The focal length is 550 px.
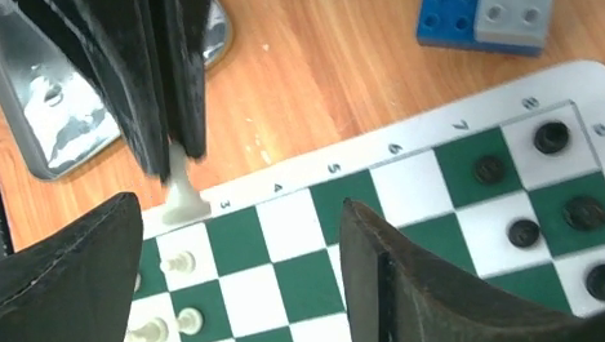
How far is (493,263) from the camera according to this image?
11.83 inches

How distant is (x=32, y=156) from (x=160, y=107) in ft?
0.996

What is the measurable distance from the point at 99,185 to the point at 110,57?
27.7 cm

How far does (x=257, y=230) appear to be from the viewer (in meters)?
0.342

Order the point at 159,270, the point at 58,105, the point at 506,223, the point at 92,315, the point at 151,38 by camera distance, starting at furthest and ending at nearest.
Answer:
the point at 58,105, the point at 159,270, the point at 506,223, the point at 151,38, the point at 92,315

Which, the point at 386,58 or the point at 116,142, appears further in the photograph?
the point at 116,142

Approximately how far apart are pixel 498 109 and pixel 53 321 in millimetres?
268

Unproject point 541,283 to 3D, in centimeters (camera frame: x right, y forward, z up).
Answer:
(12.0, 29.3, -5.7)

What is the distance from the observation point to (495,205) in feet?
0.991

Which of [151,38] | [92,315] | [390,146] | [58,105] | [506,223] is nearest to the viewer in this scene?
[92,315]

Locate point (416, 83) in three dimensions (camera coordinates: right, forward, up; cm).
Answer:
(6.4, 32.0, 5.0)

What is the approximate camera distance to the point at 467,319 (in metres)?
0.069

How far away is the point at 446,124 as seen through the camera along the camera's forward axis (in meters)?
0.313

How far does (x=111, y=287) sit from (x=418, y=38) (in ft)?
0.779

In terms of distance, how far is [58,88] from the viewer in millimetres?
397

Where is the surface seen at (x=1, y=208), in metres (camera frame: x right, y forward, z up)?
(-0.232, 0.412, -0.029)

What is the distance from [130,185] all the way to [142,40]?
0.871 feet

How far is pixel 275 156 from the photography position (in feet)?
1.126

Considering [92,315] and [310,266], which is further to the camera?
[310,266]

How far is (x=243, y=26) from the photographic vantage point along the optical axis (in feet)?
1.168

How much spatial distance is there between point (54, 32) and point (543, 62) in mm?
249

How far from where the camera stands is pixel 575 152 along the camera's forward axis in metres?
0.292

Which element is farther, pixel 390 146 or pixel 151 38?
pixel 390 146
